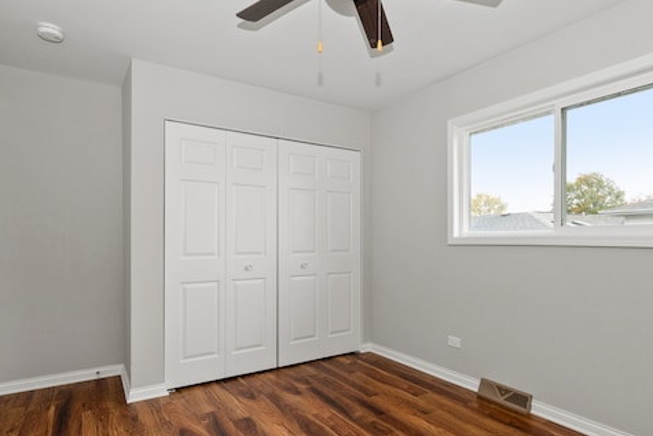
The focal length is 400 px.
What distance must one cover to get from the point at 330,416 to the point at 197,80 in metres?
2.78

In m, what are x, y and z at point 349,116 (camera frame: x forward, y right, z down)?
(4.17, 0.25, -1.04)

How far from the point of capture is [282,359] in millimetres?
3609

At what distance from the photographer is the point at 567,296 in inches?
96.3

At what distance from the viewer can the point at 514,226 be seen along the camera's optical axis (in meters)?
2.95

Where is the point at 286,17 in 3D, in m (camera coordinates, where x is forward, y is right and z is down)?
(2.54, -0.24, -1.22)

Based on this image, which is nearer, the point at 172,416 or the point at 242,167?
the point at 172,416

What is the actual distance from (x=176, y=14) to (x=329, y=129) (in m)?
1.79

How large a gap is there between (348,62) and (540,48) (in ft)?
4.45

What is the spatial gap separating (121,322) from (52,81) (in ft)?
6.82

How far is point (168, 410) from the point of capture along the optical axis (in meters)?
2.74

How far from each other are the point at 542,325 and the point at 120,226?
11.5 ft

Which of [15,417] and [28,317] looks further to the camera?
[28,317]

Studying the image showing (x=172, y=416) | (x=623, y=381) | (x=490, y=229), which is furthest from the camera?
(x=490, y=229)

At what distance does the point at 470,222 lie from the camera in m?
3.30

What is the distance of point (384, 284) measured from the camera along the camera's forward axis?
157 inches

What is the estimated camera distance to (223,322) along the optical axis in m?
3.35

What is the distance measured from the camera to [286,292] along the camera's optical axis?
369 cm

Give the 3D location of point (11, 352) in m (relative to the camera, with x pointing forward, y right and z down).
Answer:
(3.14, -2.45, 1.06)

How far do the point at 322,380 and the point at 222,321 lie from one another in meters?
0.99

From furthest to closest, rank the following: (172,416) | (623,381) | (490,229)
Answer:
1. (490,229)
2. (172,416)
3. (623,381)

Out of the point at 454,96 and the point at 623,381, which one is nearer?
the point at 623,381

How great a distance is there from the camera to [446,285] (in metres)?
3.30
